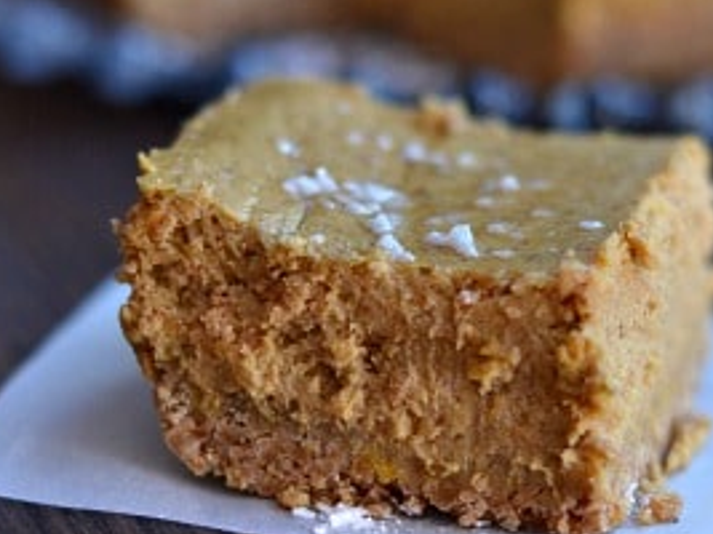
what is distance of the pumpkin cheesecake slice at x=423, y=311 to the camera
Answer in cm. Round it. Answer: ~26 cm
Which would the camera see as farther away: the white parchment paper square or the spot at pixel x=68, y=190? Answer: the spot at pixel x=68, y=190
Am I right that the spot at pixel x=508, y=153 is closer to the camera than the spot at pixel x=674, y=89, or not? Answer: yes
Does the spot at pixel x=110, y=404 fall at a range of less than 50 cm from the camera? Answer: yes
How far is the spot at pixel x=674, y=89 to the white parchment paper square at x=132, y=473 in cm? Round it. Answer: ~12 cm
